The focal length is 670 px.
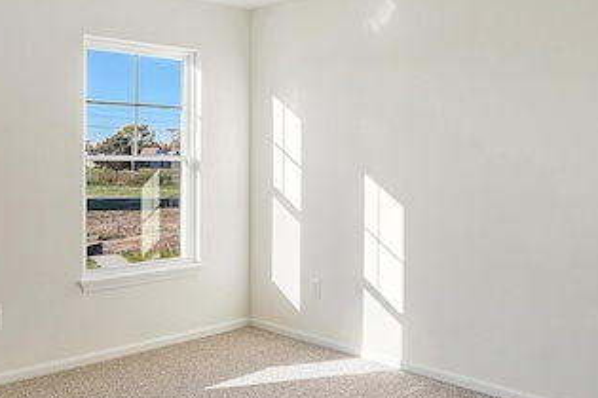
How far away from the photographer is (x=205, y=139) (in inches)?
189

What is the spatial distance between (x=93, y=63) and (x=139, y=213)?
1065 millimetres

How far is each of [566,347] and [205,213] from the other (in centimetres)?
251

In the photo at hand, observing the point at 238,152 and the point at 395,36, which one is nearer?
the point at 395,36

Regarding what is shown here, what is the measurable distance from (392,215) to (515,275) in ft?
2.76

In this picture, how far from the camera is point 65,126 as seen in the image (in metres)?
4.00

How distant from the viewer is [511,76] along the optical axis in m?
3.65

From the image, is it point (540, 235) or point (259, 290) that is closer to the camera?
point (540, 235)

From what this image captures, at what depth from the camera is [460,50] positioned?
3843mm

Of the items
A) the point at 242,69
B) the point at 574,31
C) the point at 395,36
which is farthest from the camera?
the point at 242,69

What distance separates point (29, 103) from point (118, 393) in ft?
5.75

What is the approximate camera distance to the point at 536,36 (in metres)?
3.54

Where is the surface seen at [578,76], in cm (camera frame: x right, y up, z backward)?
(138, 61, -341)

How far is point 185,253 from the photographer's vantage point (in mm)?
4859

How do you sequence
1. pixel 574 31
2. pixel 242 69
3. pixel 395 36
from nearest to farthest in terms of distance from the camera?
pixel 574 31 < pixel 395 36 < pixel 242 69

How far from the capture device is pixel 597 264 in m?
3.38

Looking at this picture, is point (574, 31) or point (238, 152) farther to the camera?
point (238, 152)

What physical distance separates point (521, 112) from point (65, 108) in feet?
8.65

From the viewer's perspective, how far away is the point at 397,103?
4.15 m

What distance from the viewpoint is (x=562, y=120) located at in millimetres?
3475

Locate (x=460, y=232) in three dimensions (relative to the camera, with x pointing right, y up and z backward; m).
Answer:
(0.90, -0.18, -3.87)

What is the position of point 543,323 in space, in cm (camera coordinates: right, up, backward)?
(125, -64, -359)

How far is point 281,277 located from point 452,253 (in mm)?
1455
